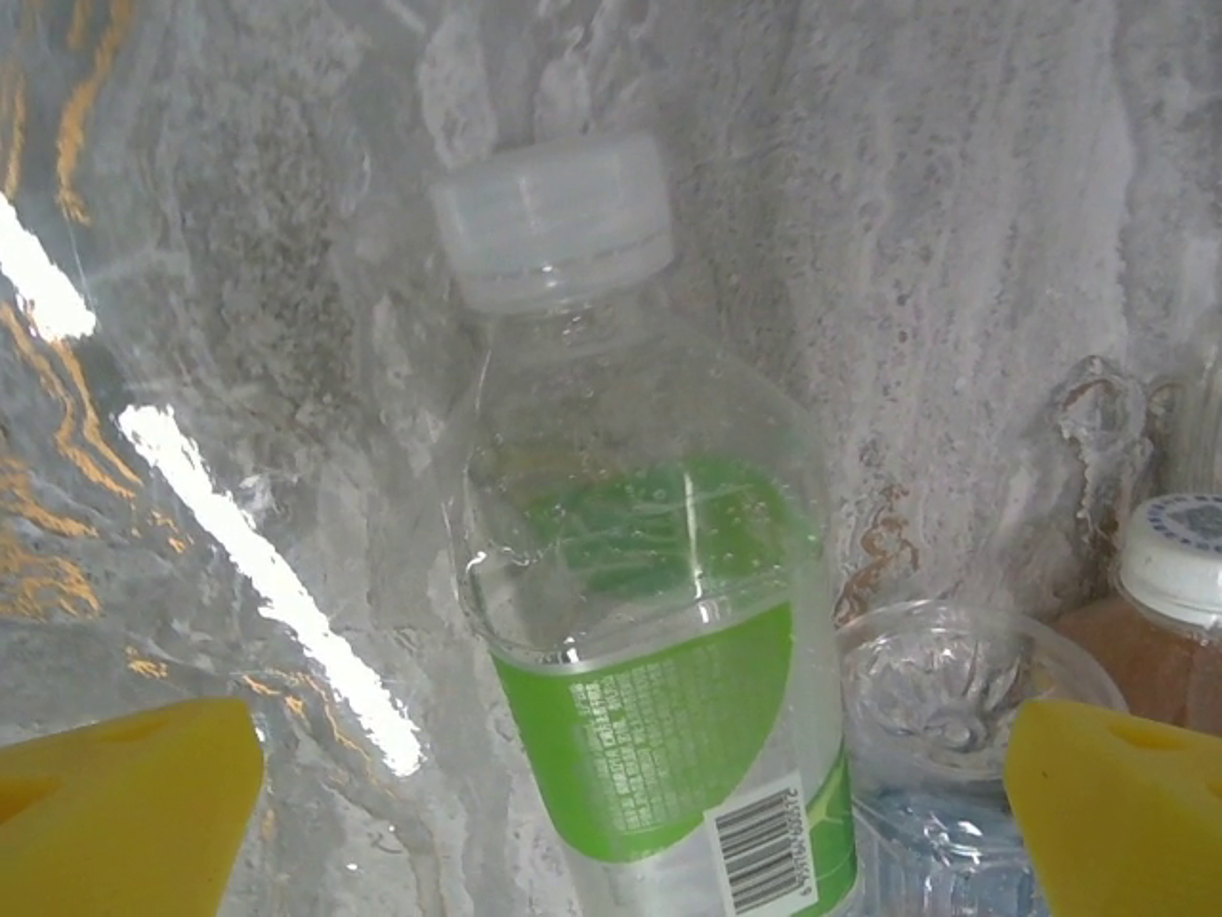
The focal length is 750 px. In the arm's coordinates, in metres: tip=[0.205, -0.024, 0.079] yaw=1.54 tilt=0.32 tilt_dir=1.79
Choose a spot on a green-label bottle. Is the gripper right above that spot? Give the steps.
Green-label bottle: pixel (650, 631)
Going straight down, the gripper lands at: (602, 679)
Error right in the image ≈ 0.007 m
Error up in the image ≈ 0.007 m
Image right, in the arm's axes = (cos(yaw), sin(yaw)) = (cos(1.54), sin(1.54)) = (0.031, 1.000)
Image up, in the arm's axes = (-sin(yaw), cos(yaw)) = (-1.000, 0.031)
Move = error right × image right + error up × image up = 0.007 × (0.031, 1.000) + 0.007 × (-1.000, 0.031) = (-0.007, 0.007) m
Goal = tip + move = (0.205, -0.024) + (-0.007, 0.007) = (0.198, -0.017) m
Length of the move = √((-0.007)² + 0.007²) = 0.010 m
Lined up (within 0.02 m)? 0.010 < 0.02, so yes
